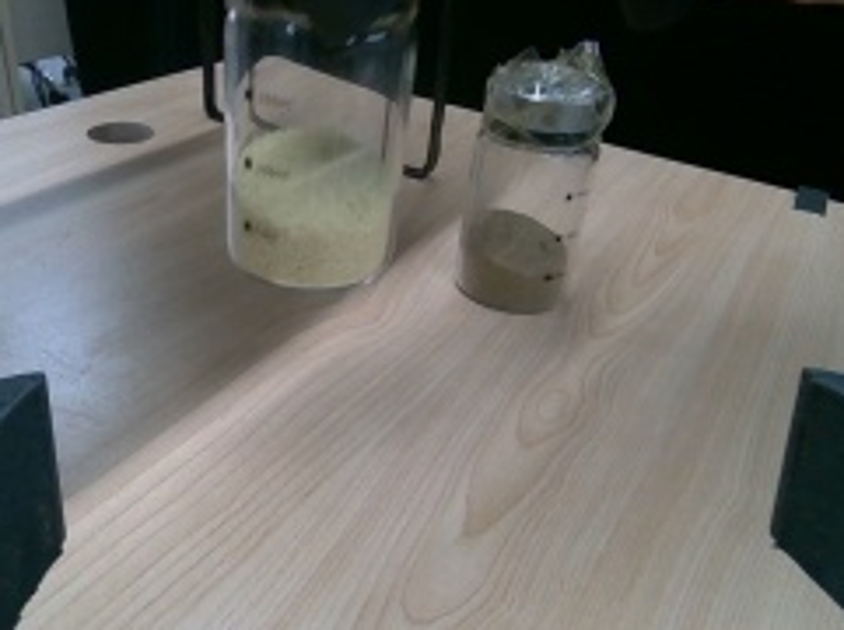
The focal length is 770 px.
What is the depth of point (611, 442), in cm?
39.5
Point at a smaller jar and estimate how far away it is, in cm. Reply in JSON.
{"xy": [534, 180], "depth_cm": 46.6}
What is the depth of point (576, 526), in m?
0.344
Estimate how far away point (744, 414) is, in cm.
42.3
